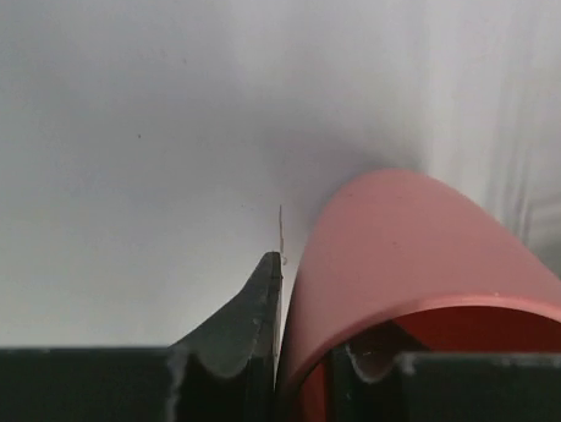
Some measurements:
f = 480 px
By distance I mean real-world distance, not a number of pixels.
spatial distance the point at (457,330) to the point at (3,340):
16 centimetres
spatial distance the point at (390,110) to the point at (81,28):
11 centimetres
spatial distance the point at (523,53) to the point at (427,294):
15 centimetres
the point at (457,330) camera distance:
14 centimetres
